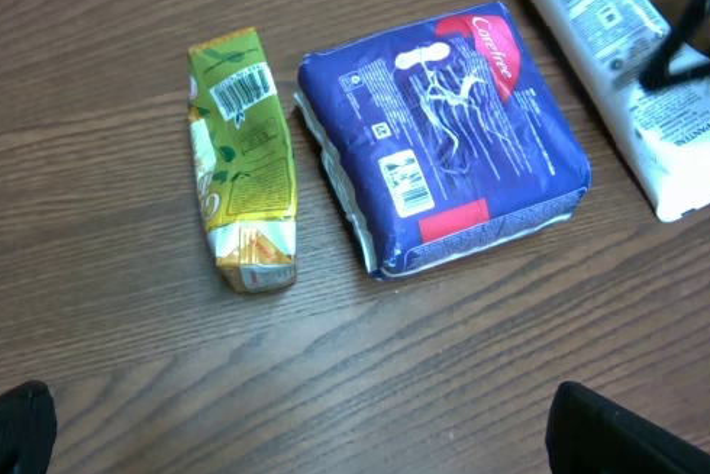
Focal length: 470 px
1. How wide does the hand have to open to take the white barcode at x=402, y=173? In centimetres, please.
About 1.8 centimetres.
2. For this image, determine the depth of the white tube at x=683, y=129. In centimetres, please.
I'd say 28.3 centimetres.
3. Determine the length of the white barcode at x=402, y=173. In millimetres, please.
Looks like 32 millimetres.
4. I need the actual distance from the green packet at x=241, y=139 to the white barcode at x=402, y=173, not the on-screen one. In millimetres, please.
Roughly 83 millimetres.
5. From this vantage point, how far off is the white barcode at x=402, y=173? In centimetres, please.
23.6 centimetres or so.
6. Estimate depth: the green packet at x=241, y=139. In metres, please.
Estimated at 0.240 metres.
